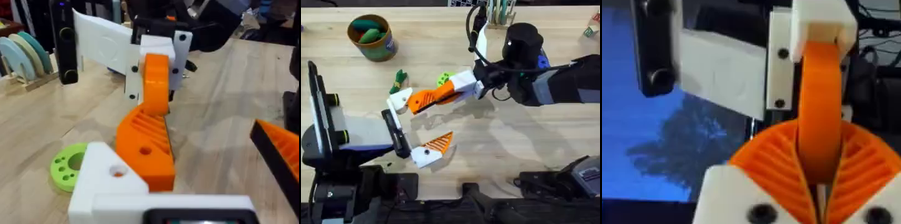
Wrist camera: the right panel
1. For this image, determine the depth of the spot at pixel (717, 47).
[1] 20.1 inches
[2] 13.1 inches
2
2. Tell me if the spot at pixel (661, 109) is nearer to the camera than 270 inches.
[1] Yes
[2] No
1
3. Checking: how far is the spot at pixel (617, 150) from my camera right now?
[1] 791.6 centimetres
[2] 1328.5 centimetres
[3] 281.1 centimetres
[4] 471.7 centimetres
3
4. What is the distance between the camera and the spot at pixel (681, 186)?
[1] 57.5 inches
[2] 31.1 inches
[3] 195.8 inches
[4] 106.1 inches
4
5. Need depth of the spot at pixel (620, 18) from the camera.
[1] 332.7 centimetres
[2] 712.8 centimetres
1
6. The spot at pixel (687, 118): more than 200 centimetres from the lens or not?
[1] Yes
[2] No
1
